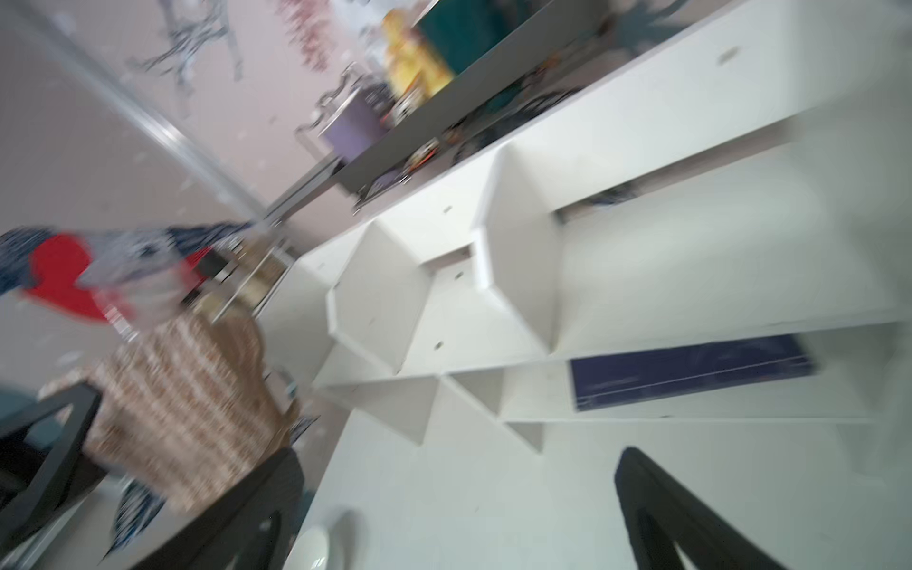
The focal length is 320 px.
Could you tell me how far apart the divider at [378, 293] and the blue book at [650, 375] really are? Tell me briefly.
approx 11.8 inches

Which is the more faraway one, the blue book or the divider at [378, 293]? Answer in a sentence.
The more distant is the divider.

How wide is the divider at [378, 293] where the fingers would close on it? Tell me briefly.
Roughly 4.4 inches.

